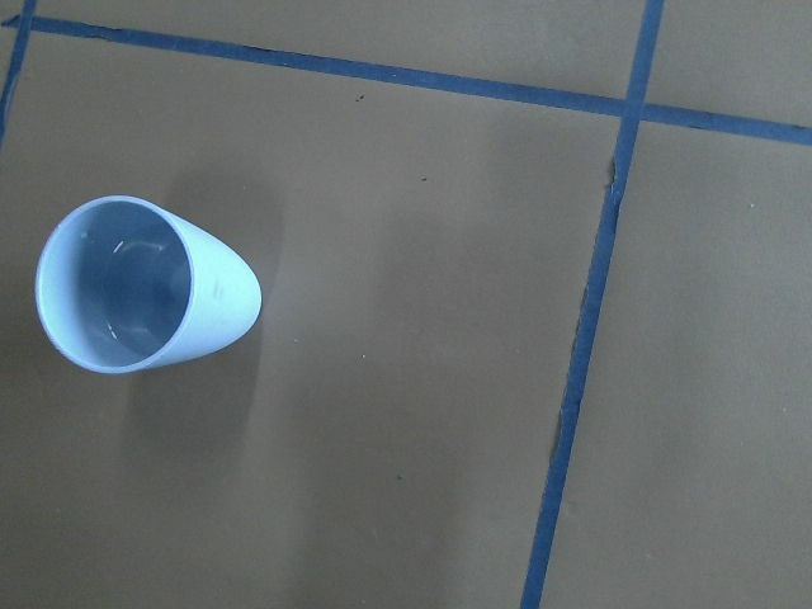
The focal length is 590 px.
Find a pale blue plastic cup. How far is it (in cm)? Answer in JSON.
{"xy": [140, 291], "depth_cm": 33.1}
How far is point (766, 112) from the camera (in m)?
0.324
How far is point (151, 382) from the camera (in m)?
0.366
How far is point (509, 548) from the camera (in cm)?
33.0
